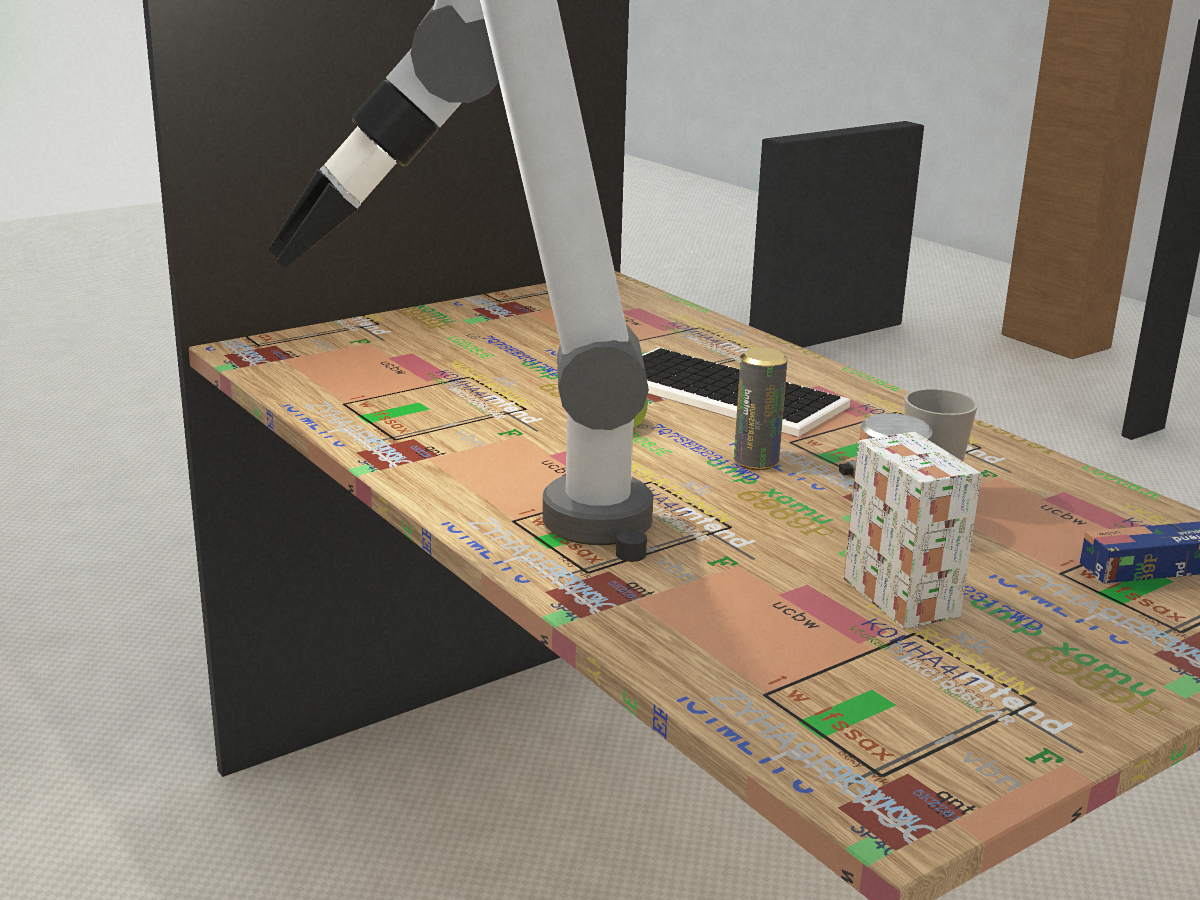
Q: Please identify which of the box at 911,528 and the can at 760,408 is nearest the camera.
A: The box
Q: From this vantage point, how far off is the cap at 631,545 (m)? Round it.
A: Around 1.4 m
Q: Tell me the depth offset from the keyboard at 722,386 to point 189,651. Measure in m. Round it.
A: Around 0.8 m
